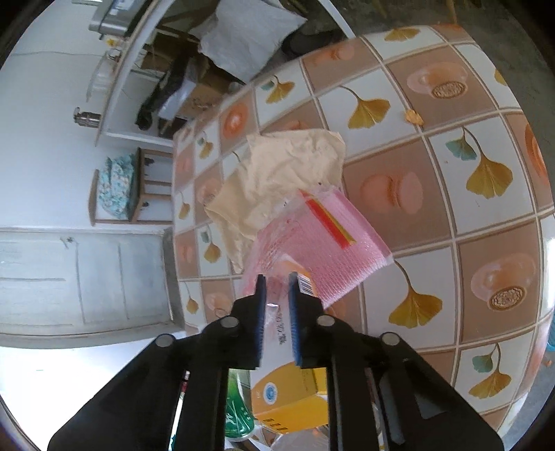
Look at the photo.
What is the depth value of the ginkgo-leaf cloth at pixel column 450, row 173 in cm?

13.2 centimeters

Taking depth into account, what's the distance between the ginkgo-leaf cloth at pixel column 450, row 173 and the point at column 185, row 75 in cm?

113.5 centimeters

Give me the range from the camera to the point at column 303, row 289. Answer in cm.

10.2 centimeters

